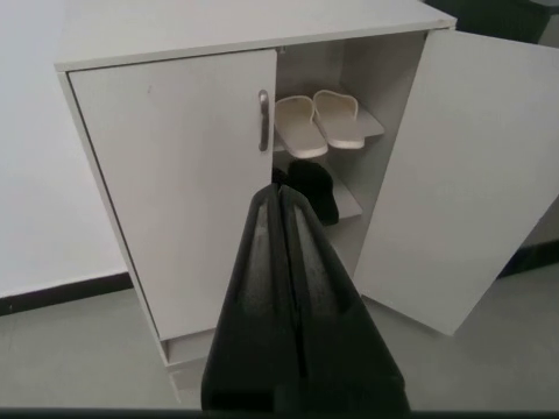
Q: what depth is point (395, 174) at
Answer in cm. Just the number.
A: 63.8
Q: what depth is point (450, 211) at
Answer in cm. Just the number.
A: 63.5
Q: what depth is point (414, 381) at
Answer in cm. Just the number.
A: 88.1
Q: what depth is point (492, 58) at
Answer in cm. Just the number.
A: 48.3
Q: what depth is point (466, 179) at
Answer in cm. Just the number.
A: 59.3
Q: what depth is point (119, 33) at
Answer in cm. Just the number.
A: 39.6
